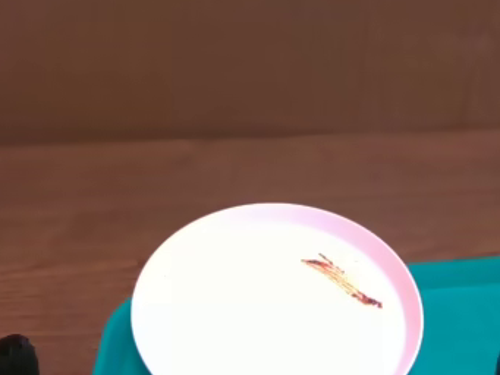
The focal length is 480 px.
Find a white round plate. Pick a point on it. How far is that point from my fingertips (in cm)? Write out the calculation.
Where the fingertips would meet: pixel (265, 361), depth ≈ 9.5 cm
White round plate: pixel (280, 352), depth ≈ 30.3 cm
Ahead = object depth - fingertip depth = 30.3 - 9.5 = 20.8 cm
Right of the fingertips ≈ 0.8 cm
Down from the fingertips ≈ 6.7 cm
Straight-line distance = sqrt(ahead^2 + right^2 + down^2) = sqrt(20.8^2 + 0.8^2 + 6.7^2) = 21.9 cm
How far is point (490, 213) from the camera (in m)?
0.455
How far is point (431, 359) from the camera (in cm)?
30.2
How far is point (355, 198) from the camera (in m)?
0.482
